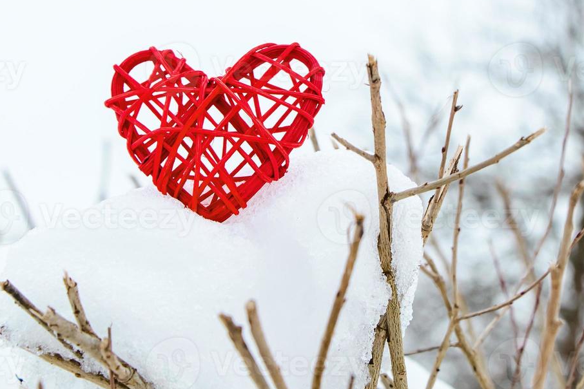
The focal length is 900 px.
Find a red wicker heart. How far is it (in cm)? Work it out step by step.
Pixel: (215, 123)
Opposite edges: (122, 136), (321, 104)
Size in the image = sqrt((321 - 122)^2 + (136 - 104)^2) = 202 px
Actual size: about 10.1 cm
Distance = focal length * actual size / size in the image = 900 * 10.1 / 202 = 45.0 cm
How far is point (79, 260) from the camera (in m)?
0.40
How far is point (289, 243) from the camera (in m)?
0.42
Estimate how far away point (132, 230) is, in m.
0.42
